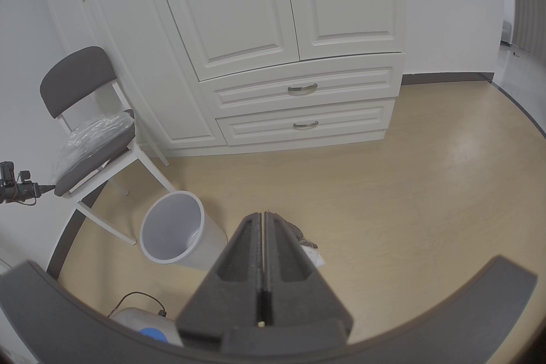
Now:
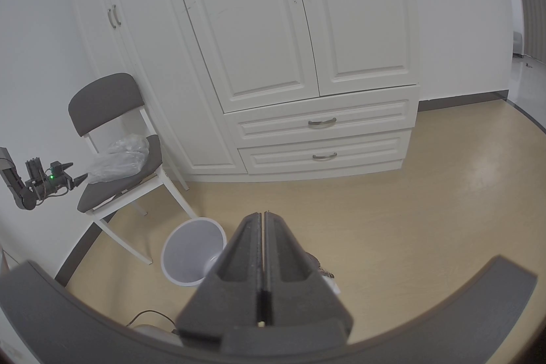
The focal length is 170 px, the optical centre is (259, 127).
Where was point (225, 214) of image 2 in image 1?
[205, 188]
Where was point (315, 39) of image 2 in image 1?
out of view
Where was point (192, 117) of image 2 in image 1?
[166, 87]
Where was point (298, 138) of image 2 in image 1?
[278, 105]
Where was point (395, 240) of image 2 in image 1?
[378, 210]
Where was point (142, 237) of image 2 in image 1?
[125, 217]
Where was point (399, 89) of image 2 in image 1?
[383, 56]
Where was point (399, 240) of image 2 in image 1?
[382, 210]
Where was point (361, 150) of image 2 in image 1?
[343, 119]
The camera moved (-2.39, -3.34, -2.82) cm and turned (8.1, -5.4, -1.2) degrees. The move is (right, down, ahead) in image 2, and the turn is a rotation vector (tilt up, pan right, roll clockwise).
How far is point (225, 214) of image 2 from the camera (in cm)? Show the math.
In image 1: (205, 188)
Lens distortion: too large to triangulate
Depth by eye ≈ 79.4 cm
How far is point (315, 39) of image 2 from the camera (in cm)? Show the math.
In image 1: out of view, so can't triangulate
Depth by eye ≈ 51.1 cm
